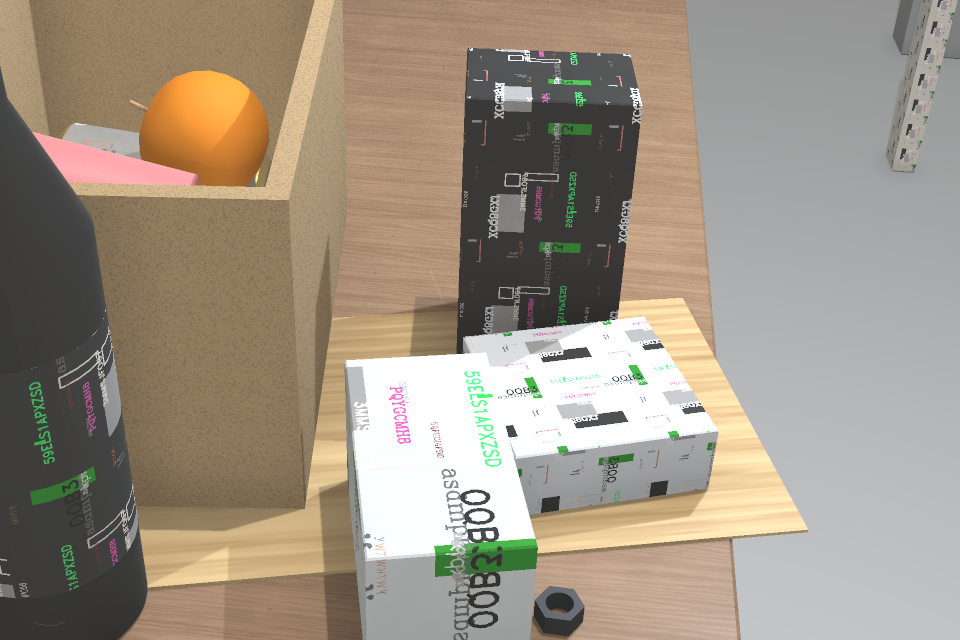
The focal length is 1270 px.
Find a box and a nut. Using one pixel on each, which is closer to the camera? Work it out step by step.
Box: pixel (545, 188), depth: about 66.3 cm
Nut: pixel (562, 602), depth: about 56.9 cm
Comparison: 56.9 < 66.3
Answer: nut
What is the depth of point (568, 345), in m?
0.676
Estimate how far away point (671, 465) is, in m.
0.625
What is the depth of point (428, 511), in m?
0.510
